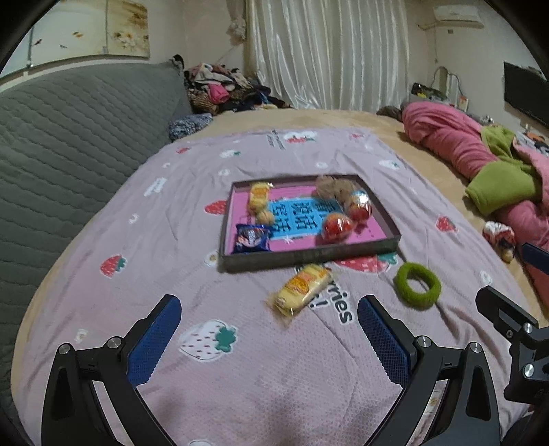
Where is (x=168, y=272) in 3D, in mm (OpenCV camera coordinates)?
(-172, 62, 321)

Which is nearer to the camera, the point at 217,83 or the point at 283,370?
the point at 283,370

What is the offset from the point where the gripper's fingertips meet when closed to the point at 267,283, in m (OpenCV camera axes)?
(-0.006, 0.037, 0.177)

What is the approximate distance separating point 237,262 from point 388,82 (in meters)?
3.200

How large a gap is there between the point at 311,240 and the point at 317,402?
259mm

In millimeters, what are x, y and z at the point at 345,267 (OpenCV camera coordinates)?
(118, 51, 318)

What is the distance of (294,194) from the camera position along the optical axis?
0.474m

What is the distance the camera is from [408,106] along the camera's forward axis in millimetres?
751

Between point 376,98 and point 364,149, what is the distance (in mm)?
2427

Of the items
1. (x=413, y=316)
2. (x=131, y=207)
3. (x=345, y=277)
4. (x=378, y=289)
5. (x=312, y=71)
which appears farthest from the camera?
(x=312, y=71)

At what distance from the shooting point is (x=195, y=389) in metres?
0.183

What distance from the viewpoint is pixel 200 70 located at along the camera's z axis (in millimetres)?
1448

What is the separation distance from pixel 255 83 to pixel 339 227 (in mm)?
2429

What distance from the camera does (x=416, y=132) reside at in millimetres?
720

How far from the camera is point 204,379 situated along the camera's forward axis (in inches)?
7.61

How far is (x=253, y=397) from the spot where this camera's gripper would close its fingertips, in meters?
0.149

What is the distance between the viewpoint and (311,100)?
2.129 meters

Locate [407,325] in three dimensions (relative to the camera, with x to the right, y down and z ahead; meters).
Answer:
(0.178, 0.118, 0.218)

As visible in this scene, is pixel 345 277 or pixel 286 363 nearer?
pixel 286 363

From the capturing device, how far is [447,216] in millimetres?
378

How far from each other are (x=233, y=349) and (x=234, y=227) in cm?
23.3

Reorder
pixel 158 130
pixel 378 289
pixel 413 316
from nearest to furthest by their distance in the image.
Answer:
pixel 413 316
pixel 378 289
pixel 158 130

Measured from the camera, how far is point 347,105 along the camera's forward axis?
223.3 centimetres

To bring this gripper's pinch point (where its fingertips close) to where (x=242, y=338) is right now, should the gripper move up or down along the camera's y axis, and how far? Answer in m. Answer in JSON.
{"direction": "down", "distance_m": 0.093}

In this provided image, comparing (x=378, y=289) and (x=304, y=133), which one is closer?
(x=378, y=289)

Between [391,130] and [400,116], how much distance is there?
0.530 meters

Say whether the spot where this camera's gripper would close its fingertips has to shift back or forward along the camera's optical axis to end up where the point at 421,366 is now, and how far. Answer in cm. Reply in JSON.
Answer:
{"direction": "back", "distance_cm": 8.1}
